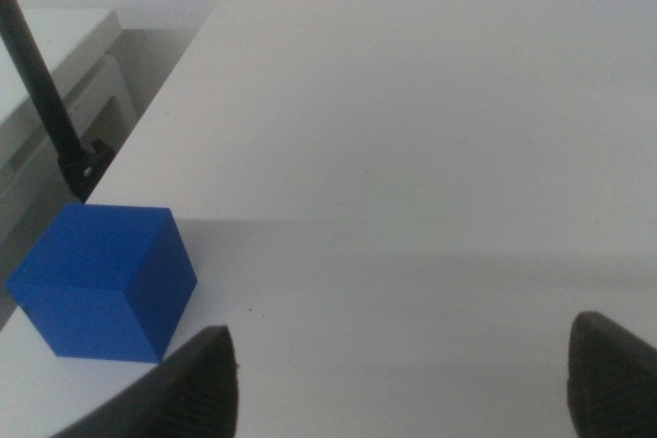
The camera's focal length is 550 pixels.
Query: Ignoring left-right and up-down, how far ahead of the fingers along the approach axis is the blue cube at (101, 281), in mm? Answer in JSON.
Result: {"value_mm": 89}
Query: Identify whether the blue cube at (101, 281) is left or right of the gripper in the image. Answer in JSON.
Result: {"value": "left"}
